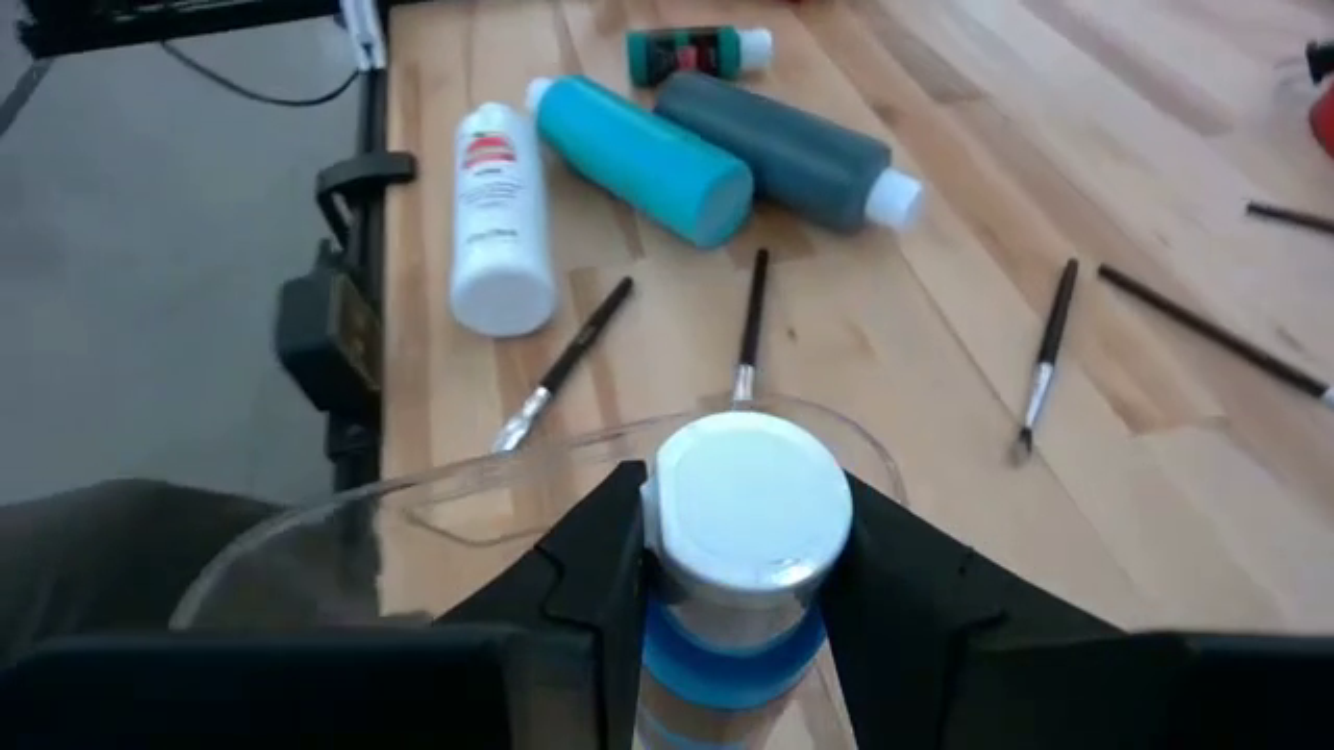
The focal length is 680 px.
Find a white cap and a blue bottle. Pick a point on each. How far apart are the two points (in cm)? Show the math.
White cap: pixel (897, 190), depth ≈ 34.3 cm
Blue bottle: pixel (670, 173), depth ≈ 35.1 cm
Offset in the image plane ≈ 11.6 cm
Depth offset = 35.1 − 34.3 = 0.8 cm
Total distance = √(offset in the image plane² + depth offset²) = √(11.6² + 0.8²) = 11.6 cm
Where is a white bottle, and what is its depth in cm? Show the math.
Location: (503, 282)
Opposite edges: (455, 219), (547, 219)
Apparent size = 547 − 455 = 92 px
Physical size ≈ 4.4 cm
Depth = focal length × physical size ÷ apparent size = 680 × 4.4 ÷ 92 = 32.5 cm
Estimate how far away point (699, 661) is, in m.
0.095
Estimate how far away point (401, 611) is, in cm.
25.6
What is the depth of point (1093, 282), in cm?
34.6
